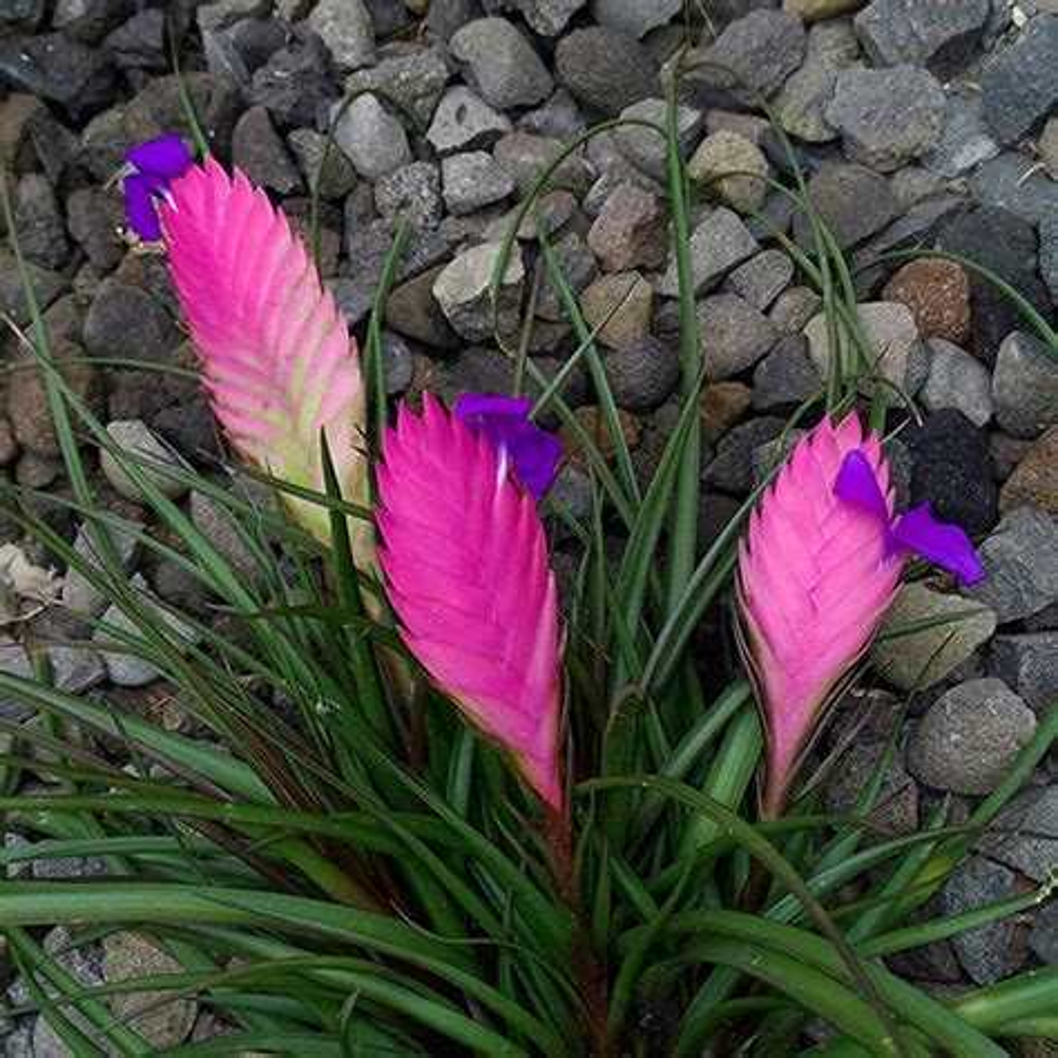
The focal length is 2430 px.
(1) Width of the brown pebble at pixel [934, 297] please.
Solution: The width of the brown pebble at pixel [934, 297] is 2.3 centimeters.
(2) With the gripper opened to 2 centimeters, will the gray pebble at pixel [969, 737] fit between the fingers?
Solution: no
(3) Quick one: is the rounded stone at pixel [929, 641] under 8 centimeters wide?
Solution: yes
